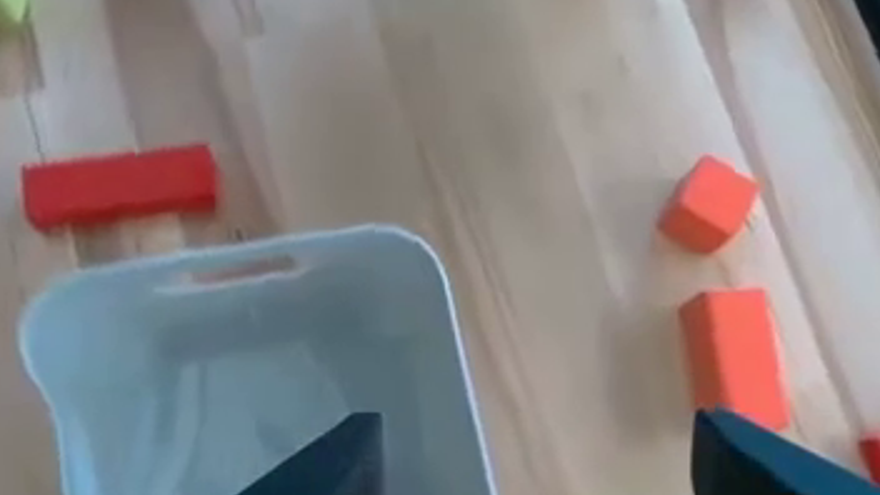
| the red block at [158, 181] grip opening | 0.027 metres |
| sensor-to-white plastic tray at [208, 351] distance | 0.332 metres |
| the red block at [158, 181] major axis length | 0.078 metres |
